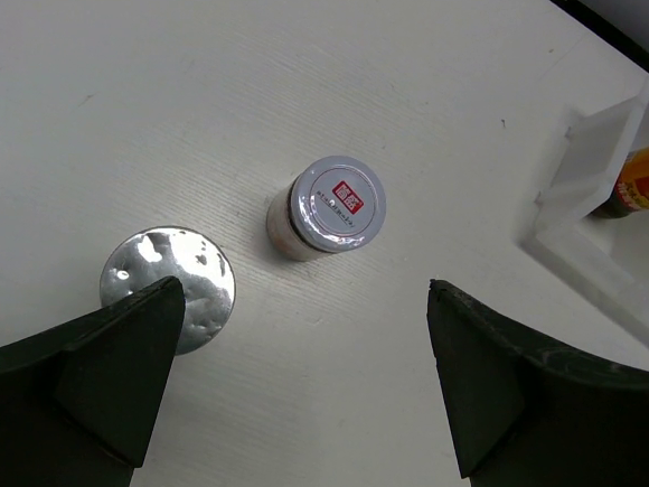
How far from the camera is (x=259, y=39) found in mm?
368

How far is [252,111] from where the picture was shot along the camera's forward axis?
1.177ft

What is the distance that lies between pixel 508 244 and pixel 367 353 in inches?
7.05

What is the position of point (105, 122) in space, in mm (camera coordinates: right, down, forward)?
(-163, -90, 322)

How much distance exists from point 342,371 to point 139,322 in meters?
0.27

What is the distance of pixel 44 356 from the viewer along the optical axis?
80 millimetres

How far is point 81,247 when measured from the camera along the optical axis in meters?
0.31

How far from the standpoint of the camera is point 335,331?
360 millimetres

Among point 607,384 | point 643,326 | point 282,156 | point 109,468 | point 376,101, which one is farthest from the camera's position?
point 643,326

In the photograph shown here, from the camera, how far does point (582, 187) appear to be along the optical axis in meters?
0.39

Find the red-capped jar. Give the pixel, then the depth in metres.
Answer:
(646,178), 0.395 metres

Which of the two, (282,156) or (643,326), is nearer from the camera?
(282,156)

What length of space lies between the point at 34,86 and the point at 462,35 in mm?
383

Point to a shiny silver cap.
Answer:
(208, 290)

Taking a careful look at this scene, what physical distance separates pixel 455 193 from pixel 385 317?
13.7cm

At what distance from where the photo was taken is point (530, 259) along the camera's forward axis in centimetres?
43.4

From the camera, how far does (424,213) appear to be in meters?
0.40

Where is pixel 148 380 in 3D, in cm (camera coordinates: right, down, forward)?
(-4.8, 3.7, 11.9)

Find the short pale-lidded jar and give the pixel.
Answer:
(337, 203)
